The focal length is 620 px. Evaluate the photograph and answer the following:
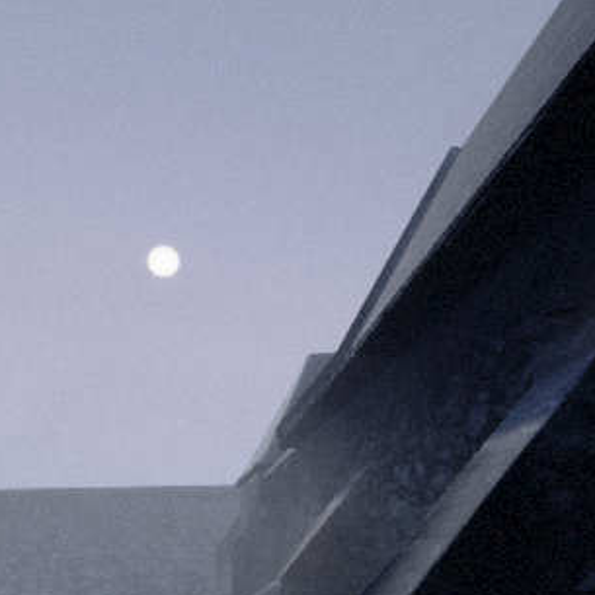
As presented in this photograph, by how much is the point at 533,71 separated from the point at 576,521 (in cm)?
711

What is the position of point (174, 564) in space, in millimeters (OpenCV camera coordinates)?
(-6494, 14284, 32101)

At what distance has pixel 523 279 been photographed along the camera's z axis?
3.88 meters

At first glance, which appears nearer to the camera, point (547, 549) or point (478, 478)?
point (547, 549)

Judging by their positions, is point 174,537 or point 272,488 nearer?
point 272,488

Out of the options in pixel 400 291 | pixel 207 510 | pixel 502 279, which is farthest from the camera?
pixel 207 510

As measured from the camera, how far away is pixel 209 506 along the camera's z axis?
37.1 meters

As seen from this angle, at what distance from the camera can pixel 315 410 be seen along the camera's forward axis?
8397mm

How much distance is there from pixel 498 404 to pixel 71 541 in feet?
113

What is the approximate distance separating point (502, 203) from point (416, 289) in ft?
3.95

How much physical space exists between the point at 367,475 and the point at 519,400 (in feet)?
12.0

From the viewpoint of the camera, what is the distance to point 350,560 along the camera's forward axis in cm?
650

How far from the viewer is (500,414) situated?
4050 millimetres

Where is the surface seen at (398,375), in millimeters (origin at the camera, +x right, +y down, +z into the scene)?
(1013, 799, 6111)

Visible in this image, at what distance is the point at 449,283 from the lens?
14.9 ft

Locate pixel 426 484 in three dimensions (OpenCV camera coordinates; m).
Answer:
(1.12, 1.64, 5.25)

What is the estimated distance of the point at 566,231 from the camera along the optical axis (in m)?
3.46

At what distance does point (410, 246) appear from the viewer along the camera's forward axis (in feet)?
39.1

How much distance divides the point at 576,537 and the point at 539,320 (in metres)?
1.39

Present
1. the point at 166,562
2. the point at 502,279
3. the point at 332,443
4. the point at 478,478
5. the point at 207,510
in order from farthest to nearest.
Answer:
the point at 207,510 > the point at 166,562 > the point at 332,443 > the point at 502,279 > the point at 478,478

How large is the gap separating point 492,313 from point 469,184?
4.19 meters

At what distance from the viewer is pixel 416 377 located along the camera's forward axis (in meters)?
5.63

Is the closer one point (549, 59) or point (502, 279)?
point (502, 279)
